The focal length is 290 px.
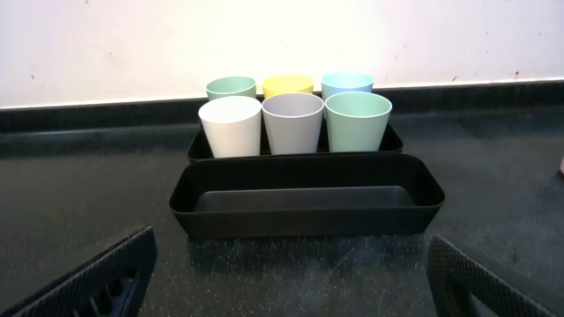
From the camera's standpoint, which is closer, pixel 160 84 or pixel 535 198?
pixel 535 198

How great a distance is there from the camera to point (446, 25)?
42.2cm

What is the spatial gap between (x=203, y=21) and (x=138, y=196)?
0.271 m

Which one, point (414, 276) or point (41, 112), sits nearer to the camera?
point (414, 276)

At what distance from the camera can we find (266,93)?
0.405 metres

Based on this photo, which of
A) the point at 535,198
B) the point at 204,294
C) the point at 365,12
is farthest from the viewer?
the point at 365,12

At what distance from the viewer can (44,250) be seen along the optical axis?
0.291 m

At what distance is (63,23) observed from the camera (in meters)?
0.431

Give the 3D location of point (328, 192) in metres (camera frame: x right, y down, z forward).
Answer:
(0.062, 0.039, 0.339)

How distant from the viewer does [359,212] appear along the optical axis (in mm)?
262

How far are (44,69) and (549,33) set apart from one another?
0.797 meters

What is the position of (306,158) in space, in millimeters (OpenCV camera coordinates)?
(35, 0, 326)

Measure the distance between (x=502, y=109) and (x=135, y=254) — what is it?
0.590 m

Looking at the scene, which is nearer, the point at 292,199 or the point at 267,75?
the point at 292,199

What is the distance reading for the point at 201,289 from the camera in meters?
0.244

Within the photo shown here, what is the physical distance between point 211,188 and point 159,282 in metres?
0.128

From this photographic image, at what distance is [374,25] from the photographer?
0.422 m

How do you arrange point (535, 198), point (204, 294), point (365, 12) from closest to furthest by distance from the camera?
point (204, 294)
point (535, 198)
point (365, 12)

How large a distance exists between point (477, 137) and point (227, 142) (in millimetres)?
361

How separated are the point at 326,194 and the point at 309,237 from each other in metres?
0.068

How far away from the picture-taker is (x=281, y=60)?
0.451m

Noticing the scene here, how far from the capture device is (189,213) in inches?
10.46

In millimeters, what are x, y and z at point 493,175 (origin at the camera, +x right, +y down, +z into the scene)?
(266, 20, 346)
